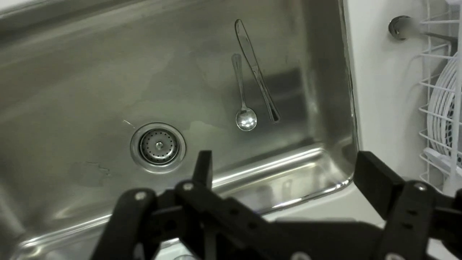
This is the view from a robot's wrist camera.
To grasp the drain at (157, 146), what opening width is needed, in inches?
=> 4.4 inches
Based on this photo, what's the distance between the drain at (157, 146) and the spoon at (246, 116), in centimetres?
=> About 19.5 centimetres, straight-line.
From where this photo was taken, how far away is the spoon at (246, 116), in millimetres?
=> About 553 millimetres from the camera.
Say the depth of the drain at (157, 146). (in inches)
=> It's roughly 21.8 inches from the lens.
